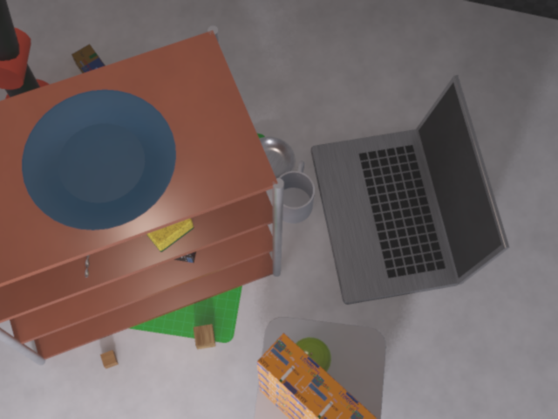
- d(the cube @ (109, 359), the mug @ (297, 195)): 48 cm
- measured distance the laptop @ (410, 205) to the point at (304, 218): 21 cm
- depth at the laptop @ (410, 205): 155 cm
